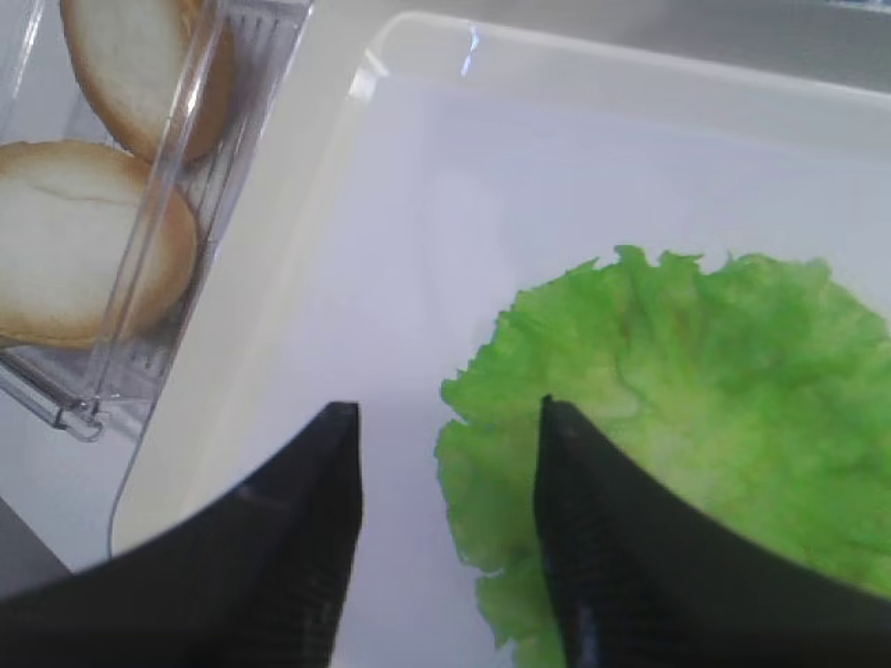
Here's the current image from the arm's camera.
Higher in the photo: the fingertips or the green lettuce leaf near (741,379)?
The green lettuce leaf near (741,379)
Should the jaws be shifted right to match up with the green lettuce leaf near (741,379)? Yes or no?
Yes
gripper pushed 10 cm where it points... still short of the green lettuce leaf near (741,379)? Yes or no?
No
